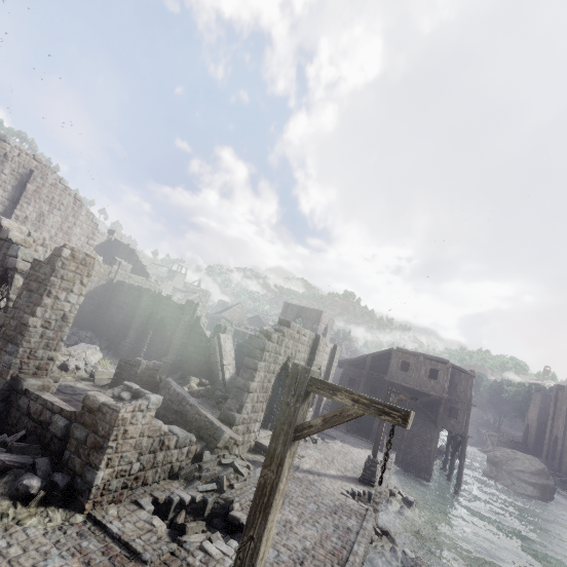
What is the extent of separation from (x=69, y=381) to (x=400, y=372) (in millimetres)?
25701

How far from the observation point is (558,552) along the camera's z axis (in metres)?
22.4

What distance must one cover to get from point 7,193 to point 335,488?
26470 millimetres

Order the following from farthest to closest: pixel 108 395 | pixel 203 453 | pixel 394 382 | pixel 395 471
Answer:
pixel 394 382 → pixel 395 471 → pixel 203 453 → pixel 108 395

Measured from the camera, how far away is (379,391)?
3433 centimetres

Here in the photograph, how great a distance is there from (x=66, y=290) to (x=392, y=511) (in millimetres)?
19887

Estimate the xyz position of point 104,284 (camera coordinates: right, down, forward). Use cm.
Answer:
(-1618, 14, 2898)

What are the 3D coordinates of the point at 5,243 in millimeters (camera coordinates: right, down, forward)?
(-10634, -1475, 12184)

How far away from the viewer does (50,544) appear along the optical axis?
20.3 ft

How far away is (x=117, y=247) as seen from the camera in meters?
38.3

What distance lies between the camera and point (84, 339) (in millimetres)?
24757

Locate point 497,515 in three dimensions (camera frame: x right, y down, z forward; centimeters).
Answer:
(1674, 1824, 2610)

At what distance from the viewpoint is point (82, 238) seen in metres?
26.5

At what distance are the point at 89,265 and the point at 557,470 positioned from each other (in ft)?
215

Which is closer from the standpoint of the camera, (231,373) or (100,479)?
(100,479)

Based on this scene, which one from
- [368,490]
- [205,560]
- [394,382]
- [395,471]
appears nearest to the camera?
[205,560]

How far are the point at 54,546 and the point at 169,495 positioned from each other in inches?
136

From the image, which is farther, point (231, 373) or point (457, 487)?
point (457, 487)

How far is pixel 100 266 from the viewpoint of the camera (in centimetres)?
2831

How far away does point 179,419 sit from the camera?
1306 cm

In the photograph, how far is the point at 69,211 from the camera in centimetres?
2514

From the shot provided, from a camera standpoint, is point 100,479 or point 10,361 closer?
point 100,479

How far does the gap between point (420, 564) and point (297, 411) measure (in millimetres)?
13913
